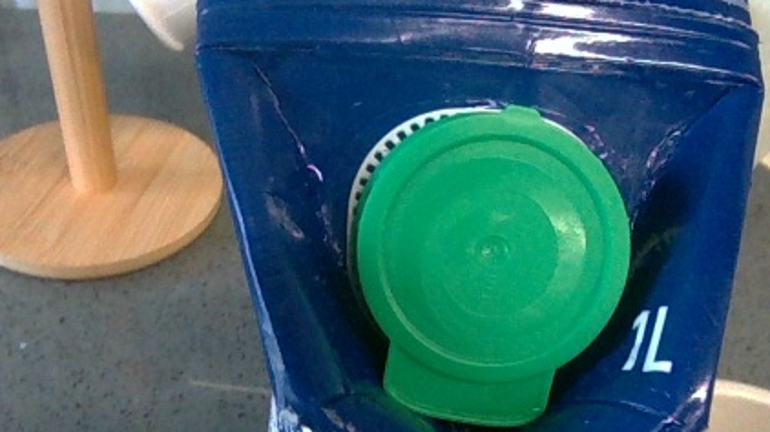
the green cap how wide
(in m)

0.029

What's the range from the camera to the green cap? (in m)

0.076

